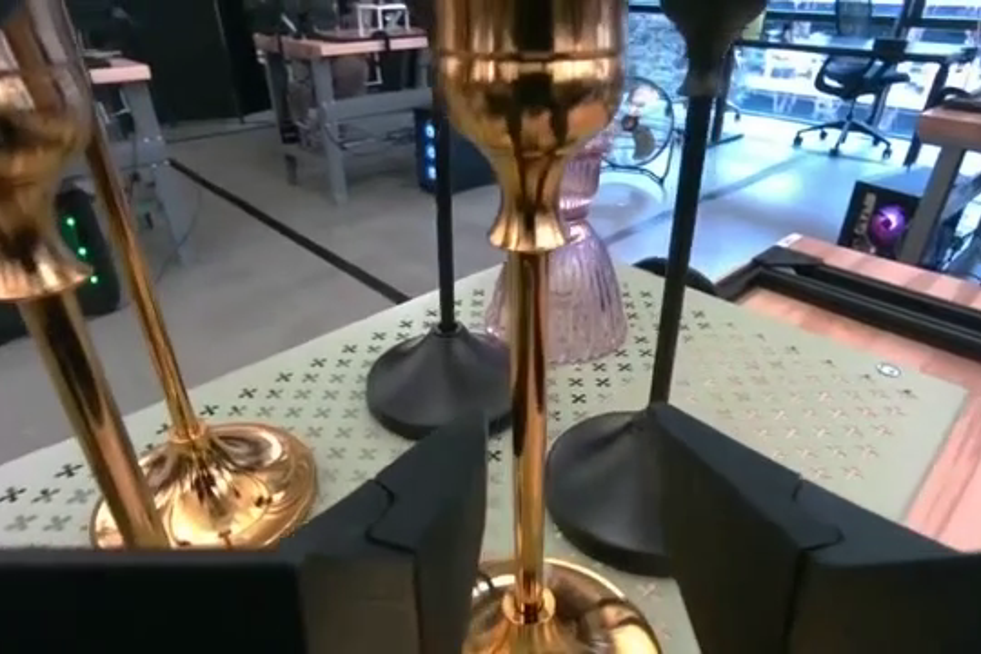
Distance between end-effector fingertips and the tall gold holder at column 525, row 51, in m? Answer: Distance is 0.066 m.
